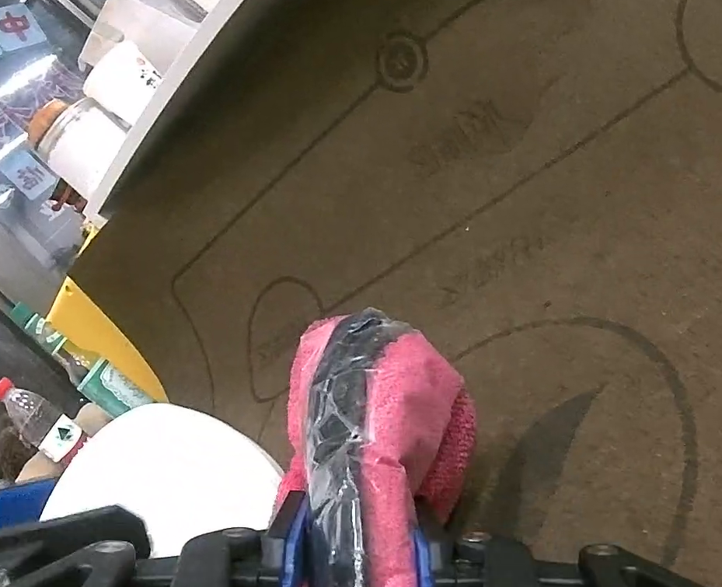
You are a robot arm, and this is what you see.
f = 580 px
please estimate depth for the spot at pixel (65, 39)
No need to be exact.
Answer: The spot at pixel (65, 39) sits about 133 centimeters away.
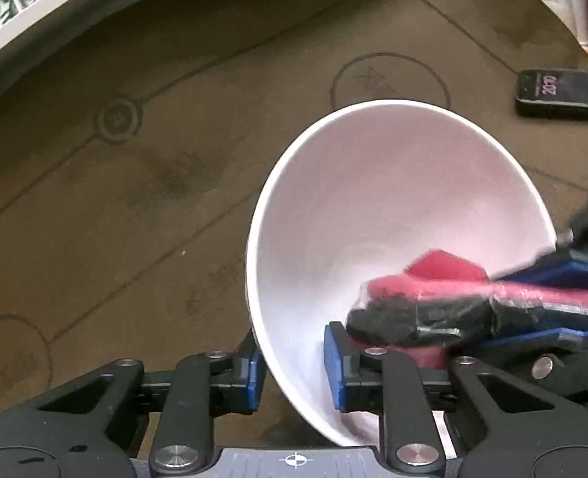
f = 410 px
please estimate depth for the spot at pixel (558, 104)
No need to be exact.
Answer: The spot at pixel (558, 104) sits about 26 centimeters away.
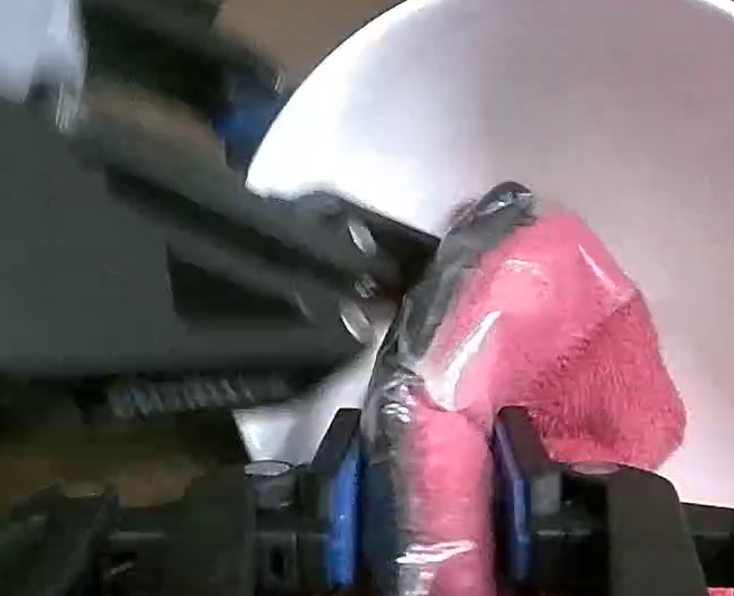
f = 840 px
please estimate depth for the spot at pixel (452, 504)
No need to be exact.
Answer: The spot at pixel (452, 504) sits about 11 centimeters away.
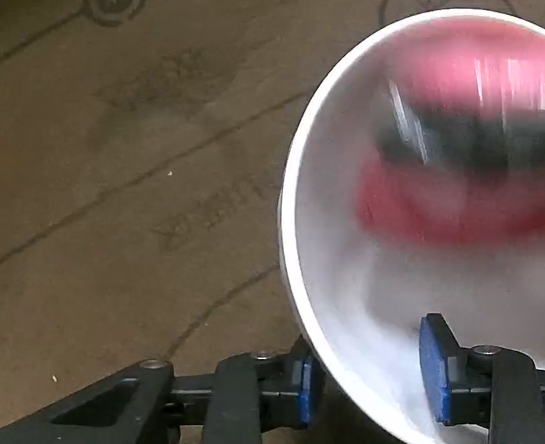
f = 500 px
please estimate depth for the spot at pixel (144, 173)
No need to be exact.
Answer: The spot at pixel (144, 173) sits about 29 centimeters away.
